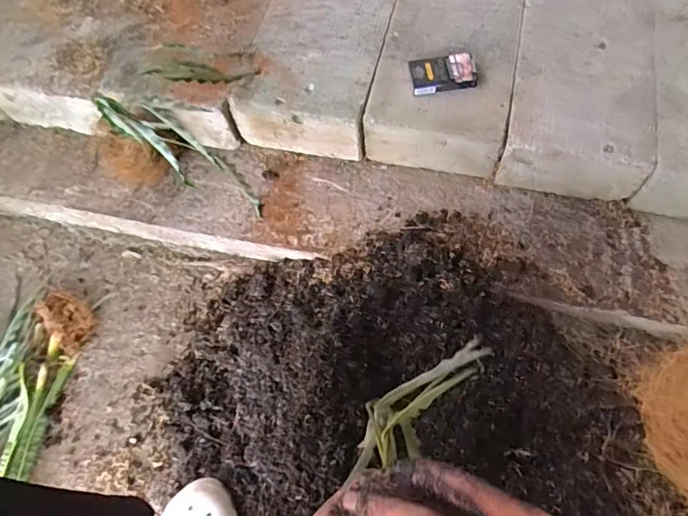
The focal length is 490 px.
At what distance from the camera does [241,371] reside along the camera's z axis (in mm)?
697

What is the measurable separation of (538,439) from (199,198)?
0.601 metres

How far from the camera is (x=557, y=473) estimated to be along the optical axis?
1.971ft

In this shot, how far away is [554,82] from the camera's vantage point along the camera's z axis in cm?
69.0

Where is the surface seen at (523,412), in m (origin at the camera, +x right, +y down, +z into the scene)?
(0.238, 0.203, 0.635)

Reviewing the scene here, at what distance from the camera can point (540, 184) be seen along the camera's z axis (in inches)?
27.71

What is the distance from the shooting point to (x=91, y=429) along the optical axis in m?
0.720

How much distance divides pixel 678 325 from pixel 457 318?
297 mm

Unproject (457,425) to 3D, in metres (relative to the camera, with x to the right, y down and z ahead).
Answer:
(0.149, 0.219, 0.637)

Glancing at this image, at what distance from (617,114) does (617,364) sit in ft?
1.145

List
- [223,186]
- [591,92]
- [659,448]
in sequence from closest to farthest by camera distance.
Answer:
1. [659,448]
2. [591,92]
3. [223,186]

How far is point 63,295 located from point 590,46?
0.873m

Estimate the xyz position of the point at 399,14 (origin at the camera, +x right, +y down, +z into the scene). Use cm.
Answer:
(8.9, -38.6, 77.9)

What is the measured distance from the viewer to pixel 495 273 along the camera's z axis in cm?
67.5

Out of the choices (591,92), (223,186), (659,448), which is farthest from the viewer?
(223,186)

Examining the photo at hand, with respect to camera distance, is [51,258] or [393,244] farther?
[51,258]

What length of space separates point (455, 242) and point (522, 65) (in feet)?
0.922

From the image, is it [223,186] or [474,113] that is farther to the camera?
[223,186]

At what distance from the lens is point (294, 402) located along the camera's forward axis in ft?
2.031

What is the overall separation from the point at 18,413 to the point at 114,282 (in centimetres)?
21.8

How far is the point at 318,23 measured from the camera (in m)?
0.790

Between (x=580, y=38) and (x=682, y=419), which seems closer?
(x=682, y=419)

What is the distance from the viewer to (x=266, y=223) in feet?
2.504
